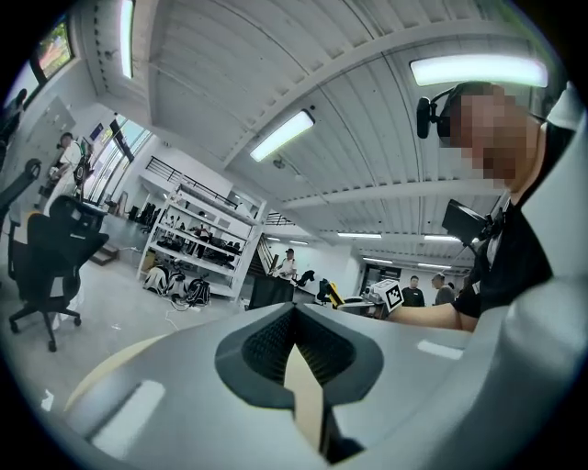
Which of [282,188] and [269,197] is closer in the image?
[282,188]

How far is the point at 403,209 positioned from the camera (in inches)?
94.09

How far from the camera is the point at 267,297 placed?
1333 millimetres

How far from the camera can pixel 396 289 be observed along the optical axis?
325 mm

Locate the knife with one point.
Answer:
(332,295)

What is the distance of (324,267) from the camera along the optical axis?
205.52 inches

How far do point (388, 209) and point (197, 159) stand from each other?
14.130 feet

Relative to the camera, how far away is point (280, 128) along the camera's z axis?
132.9cm

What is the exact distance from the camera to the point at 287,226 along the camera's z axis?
19.376 feet

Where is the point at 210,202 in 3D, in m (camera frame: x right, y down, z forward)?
(-1.737, -0.676, 2.614)

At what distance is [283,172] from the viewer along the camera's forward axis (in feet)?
8.814

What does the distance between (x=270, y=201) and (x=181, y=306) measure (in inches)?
123.73

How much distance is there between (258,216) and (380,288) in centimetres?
347.1

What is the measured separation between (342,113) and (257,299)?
7.335 ft

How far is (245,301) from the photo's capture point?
2320 mm

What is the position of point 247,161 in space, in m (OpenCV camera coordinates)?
(-0.971, -1.549, 2.634)

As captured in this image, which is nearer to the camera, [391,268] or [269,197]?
[269,197]

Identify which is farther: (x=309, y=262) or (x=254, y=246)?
(x=309, y=262)
